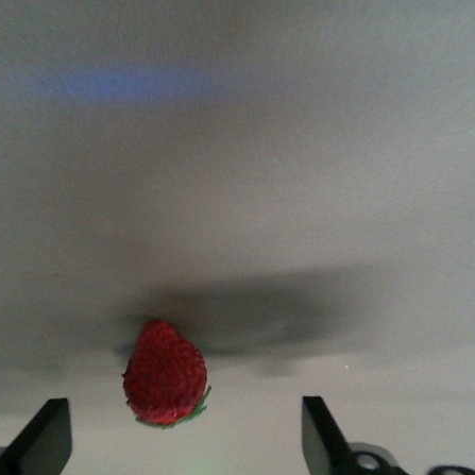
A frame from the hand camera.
the red strawberry distance (gripper tips)	30 millimetres
